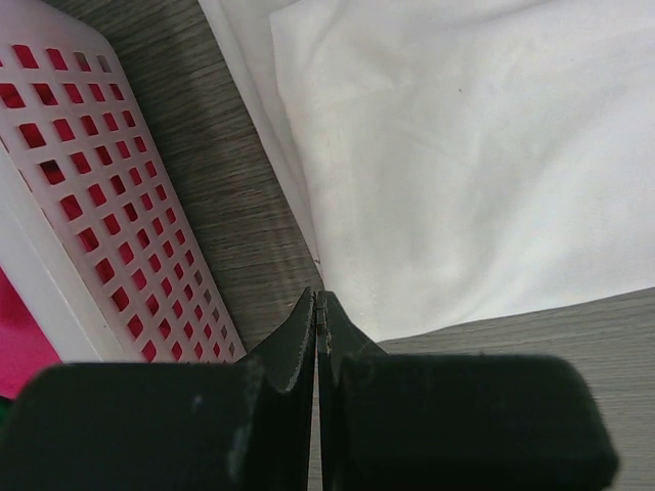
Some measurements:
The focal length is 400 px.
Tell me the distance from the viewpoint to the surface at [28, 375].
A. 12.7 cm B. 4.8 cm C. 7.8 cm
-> A.
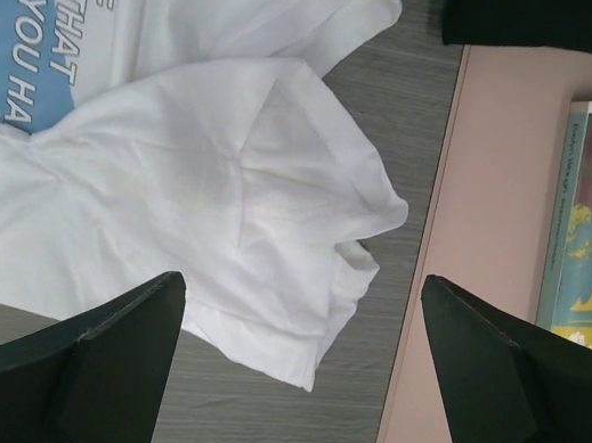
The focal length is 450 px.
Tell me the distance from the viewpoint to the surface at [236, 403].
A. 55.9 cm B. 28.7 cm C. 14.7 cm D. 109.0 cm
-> B.
